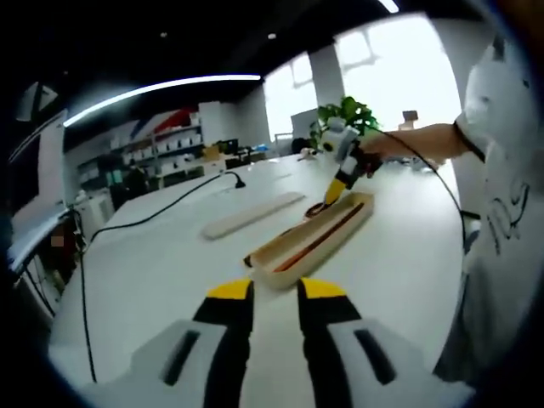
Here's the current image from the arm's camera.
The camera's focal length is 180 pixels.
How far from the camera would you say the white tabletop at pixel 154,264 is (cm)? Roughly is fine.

The camera is 21 centimeters from the white tabletop at pixel 154,264.

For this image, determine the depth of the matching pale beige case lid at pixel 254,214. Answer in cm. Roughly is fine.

Around 35 centimeters.

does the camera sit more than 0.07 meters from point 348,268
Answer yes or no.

yes

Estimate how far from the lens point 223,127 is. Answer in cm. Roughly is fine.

Estimated at 476 centimeters.

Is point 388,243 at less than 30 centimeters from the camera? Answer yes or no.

yes

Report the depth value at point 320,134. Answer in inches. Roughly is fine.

Estimated at 39 inches.

